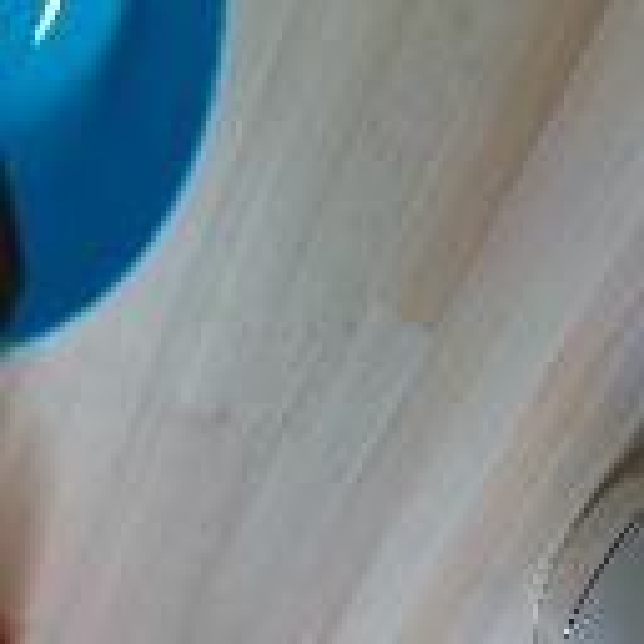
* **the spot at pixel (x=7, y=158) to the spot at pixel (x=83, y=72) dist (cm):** 2.6
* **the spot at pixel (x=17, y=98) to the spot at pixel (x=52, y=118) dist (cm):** 0.9
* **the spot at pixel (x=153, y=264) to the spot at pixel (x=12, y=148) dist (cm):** 4.4
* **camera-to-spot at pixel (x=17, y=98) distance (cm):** 16.8
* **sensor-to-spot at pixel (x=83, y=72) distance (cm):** 16.9
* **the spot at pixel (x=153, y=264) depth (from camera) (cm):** 19.0
